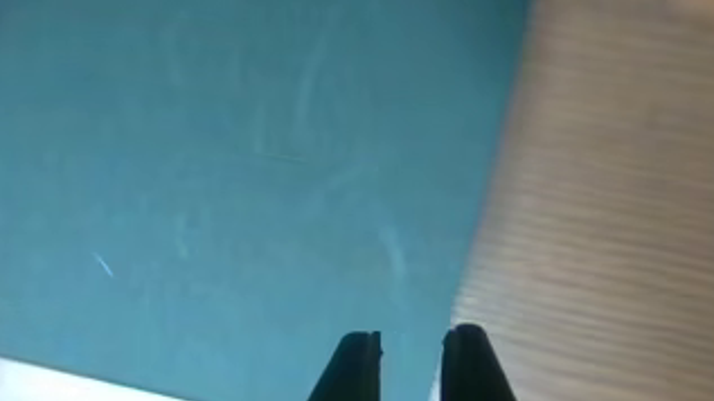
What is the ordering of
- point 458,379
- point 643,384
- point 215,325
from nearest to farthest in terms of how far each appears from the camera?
point 458,379 < point 215,325 < point 643,384

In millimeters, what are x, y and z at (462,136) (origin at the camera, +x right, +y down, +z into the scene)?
(29, -18, 197)

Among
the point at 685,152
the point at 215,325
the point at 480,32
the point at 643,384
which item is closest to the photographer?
the point at 480,32

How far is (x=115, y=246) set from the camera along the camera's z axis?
21.0 centimetres

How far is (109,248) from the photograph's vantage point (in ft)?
0.690

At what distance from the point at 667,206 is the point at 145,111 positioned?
19.9 centimetres

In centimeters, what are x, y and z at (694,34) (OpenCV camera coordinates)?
(12.7, -6.2, 26.6)

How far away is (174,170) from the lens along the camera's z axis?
20.4 centimetres

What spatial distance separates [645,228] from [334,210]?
14.5 cm

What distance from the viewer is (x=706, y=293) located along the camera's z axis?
0.955ft

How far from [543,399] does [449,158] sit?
0.150 meters

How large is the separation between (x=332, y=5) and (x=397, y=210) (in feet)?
0.192

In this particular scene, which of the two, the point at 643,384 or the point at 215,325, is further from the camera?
the point at 643,384

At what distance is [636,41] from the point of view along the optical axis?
268 mm

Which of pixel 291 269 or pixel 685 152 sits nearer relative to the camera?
pixel 291 269

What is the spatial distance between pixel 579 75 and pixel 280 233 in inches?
5.39

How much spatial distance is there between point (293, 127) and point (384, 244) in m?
0.041

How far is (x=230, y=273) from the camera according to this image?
210 millimetres

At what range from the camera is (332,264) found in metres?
0.208

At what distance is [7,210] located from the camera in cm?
20.9

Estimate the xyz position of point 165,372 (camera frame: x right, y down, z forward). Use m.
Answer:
(-0.055, 0.049, 0.219)

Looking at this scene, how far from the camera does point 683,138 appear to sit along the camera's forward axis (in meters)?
0.276

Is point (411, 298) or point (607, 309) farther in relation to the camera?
point (607, 309)
